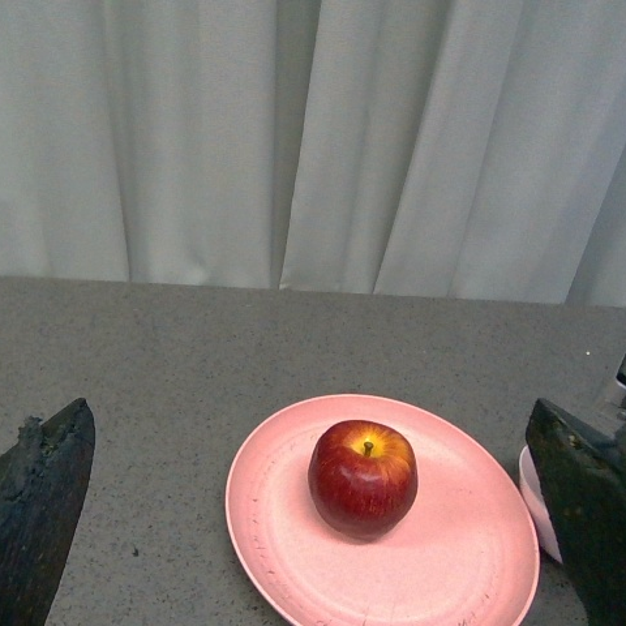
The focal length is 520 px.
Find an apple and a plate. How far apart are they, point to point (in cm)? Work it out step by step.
Apple: at (363, 475), depth ≈ 35.0 cm
Plate: at (427, 573), depth ≈ 36.9 cm
Difference across the image ≈ 9.1 cm
Depth difference = 36.9 − 35.0 = 1.9 cm
Straight-line distance = √(difference across the image² + depth difference²) = √(9.1² + 1.9²) = 9.3 cm
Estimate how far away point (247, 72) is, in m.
0.549
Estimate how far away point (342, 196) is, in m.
0.628
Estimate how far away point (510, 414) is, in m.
0.524
